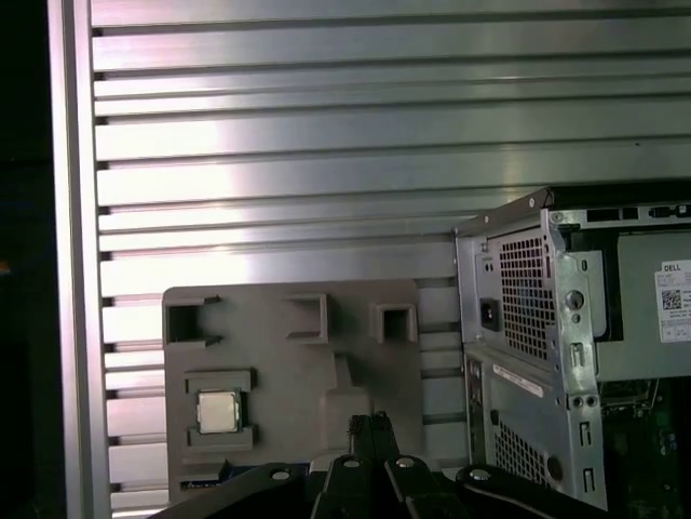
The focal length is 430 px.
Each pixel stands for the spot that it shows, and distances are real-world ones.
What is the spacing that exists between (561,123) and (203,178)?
0.329 meters

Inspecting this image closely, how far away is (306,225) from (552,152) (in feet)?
0.767

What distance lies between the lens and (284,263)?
14.72 inches

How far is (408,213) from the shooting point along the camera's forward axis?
0.380 m

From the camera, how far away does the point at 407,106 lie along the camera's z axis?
1.260 feet

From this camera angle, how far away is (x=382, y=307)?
0.331 m

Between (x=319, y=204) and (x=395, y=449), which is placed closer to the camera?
(x=395, y=449)

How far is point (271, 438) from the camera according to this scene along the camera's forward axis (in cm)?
36.2

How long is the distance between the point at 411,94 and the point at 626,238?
0.231 meters

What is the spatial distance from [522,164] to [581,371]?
23.4 cm

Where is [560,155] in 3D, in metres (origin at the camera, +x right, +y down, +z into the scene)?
(0.197, -0.100, 0.388)

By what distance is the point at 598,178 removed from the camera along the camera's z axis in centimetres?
38.8

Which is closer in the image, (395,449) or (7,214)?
(395,449)

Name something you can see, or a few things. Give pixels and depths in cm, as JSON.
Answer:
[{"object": "cpu", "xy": [218, 411], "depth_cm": 34.8}]

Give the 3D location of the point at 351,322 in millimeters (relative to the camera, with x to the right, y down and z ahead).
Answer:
(5, 50, 369)

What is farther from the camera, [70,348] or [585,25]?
[585,25]

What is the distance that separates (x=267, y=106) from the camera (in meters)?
0.379

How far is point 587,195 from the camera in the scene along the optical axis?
0.212 m
